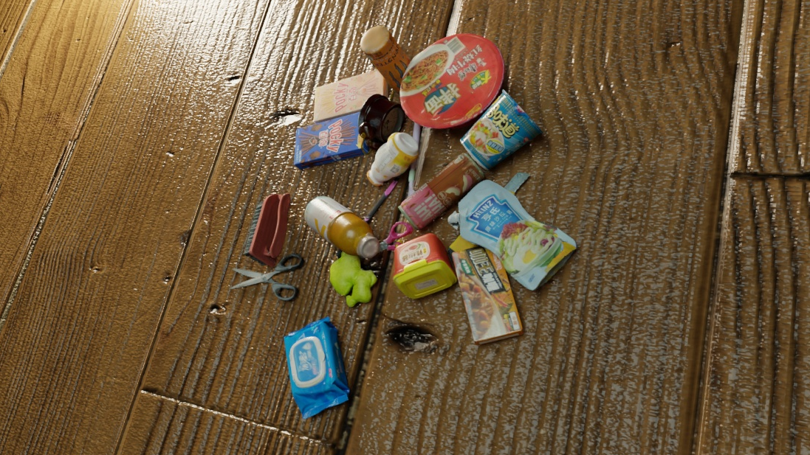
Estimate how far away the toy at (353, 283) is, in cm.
119.0
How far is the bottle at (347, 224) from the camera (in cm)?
119.0
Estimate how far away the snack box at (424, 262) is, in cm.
110.8
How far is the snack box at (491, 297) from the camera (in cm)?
105.5
